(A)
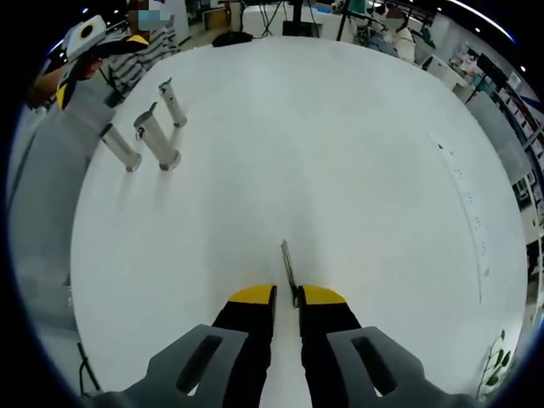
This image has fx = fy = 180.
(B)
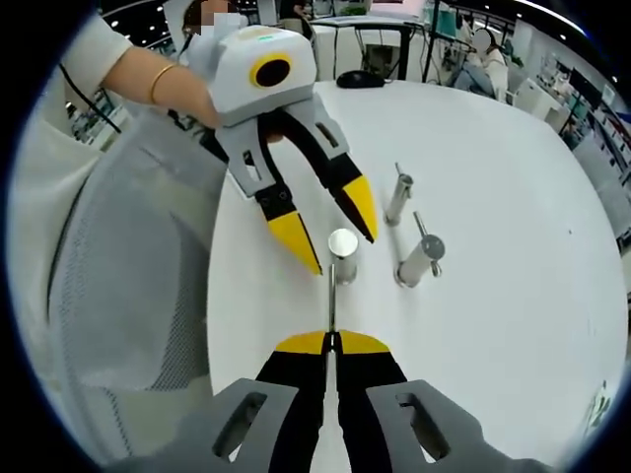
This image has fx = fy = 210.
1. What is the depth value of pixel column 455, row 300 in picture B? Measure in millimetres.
168 mm or so.
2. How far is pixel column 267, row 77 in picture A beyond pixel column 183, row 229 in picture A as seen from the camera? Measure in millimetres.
Depth difference is 95 mm.
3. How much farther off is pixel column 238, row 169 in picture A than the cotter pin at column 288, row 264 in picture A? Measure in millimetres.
Around 31 mm deeper.
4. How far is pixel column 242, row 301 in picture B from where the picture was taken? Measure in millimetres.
Looks like 183 mm.
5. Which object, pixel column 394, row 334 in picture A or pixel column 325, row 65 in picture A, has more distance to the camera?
It would be pixel column 325, row 65 in picture A.
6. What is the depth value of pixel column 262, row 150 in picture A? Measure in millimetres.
Its depth is about 171 mm.
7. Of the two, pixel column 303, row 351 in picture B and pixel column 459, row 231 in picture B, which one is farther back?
Pixel column 459, row 231 in picture B is the farther one.
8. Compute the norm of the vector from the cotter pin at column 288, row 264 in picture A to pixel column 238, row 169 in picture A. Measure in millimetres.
I'd say 95 mm.
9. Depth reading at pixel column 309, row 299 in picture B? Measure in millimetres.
181 mm or so.
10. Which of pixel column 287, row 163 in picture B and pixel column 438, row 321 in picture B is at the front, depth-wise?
Pixel column 438, row 321 in picture B, I think.
